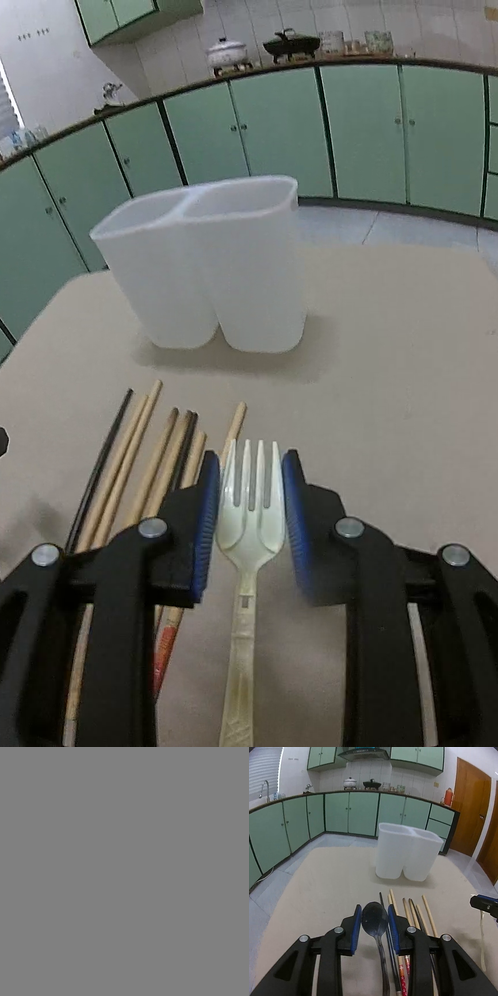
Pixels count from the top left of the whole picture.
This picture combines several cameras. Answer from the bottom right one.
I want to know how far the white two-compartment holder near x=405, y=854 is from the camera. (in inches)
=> about 9.9 in
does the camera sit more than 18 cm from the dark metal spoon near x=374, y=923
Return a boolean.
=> false
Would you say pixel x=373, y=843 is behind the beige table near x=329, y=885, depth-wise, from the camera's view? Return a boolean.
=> true
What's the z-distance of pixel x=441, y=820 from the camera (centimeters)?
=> about 135.3 cm
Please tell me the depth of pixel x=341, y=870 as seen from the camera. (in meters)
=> about 0.305 m
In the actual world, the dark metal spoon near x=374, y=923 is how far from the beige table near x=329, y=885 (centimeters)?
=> about 18.7 cm
